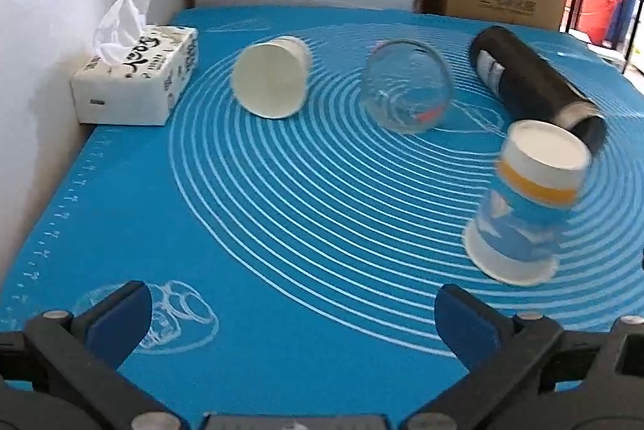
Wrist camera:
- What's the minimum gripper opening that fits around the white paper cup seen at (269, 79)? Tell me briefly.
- My estimate is 2.6in.
